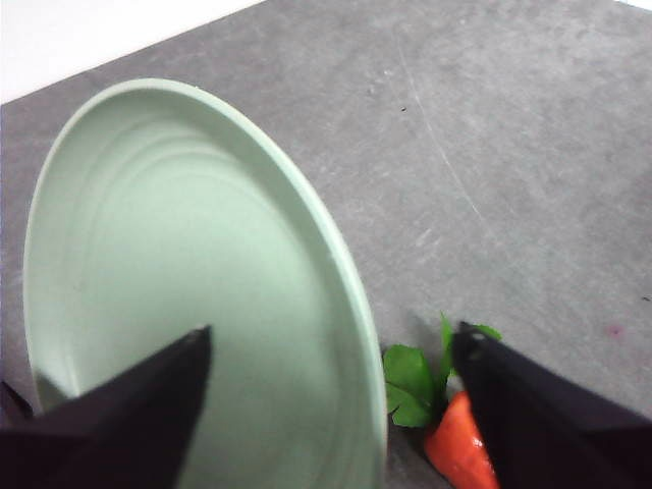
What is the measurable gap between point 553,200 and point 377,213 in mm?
136

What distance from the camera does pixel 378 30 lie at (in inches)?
21.16

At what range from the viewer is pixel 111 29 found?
1.558 feet

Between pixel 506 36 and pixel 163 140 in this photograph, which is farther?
pixel 506 36

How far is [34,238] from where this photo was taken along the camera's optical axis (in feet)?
0.670

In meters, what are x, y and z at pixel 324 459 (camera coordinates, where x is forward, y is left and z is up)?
(0.152, 0.003, -0.070)

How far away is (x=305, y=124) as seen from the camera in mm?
423

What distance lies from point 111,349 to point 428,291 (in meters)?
0.191

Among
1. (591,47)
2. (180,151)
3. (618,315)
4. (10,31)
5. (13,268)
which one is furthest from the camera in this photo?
(591,47)

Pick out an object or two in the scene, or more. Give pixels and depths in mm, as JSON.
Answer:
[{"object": "carrot", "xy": [458, 454], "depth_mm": 215}]

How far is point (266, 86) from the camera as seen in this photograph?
1.524 feet

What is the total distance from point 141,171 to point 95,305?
0.067 metres

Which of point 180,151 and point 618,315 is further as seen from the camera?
point 618,315

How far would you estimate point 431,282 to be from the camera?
0.311 metres

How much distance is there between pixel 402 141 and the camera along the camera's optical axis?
40.7 centimetres

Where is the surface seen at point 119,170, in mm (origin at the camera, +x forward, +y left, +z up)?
(192, 88, 31)

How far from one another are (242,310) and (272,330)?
15 mm

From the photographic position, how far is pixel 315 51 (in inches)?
19.99
